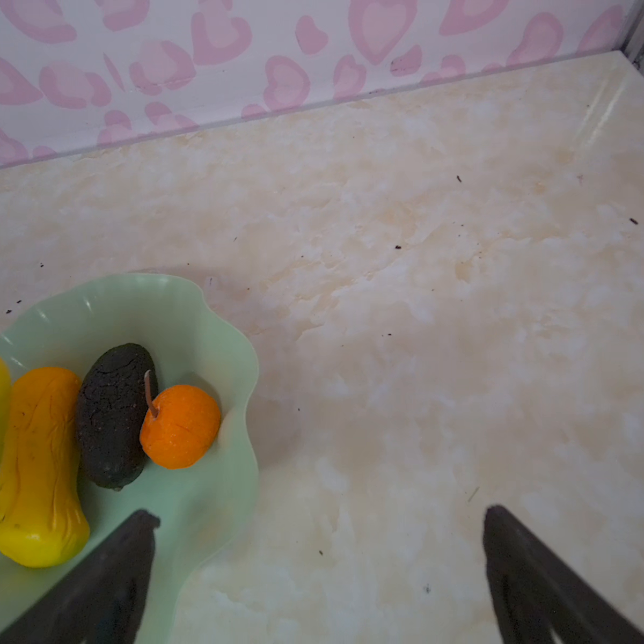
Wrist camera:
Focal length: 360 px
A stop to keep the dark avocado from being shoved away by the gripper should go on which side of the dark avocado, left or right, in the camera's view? left
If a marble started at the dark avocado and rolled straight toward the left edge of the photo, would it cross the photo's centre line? no
